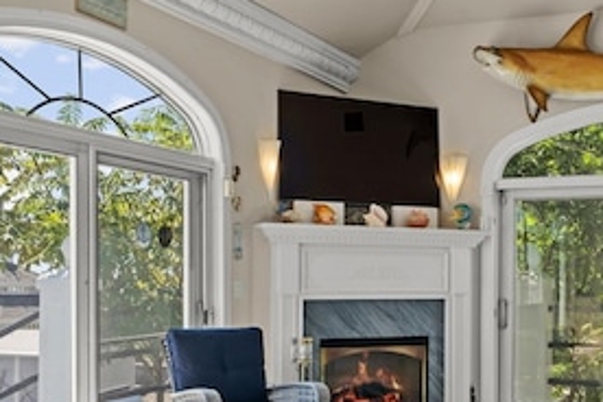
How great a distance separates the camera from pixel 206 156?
19.7 ft

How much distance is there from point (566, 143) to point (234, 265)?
104 inches

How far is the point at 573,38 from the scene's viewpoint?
6505 mm

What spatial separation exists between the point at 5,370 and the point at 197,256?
164 centimetres

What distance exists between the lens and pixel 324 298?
6.45 meters

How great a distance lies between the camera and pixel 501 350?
22.7 ft

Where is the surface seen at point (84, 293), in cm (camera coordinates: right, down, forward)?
(-114, 50, 501)

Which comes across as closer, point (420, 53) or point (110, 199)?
point (110, 199)

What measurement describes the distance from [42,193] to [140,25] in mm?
1161

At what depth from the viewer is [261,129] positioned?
6.38 metres

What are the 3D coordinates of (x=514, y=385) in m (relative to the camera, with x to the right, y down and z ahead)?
(1.63, 1.41, 6.91)

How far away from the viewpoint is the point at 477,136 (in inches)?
273

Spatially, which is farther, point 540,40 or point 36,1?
point 540,40

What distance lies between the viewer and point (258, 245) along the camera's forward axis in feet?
20.7

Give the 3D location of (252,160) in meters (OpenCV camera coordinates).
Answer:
(-0.32, -0.26, 6.31)

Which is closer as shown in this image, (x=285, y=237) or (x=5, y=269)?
(x=5, y=269)

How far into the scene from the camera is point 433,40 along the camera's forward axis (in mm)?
7121

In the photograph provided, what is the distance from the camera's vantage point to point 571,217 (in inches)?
267

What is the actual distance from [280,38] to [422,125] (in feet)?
4.22

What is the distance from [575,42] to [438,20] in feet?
3.54

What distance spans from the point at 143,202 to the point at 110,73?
2.47ft
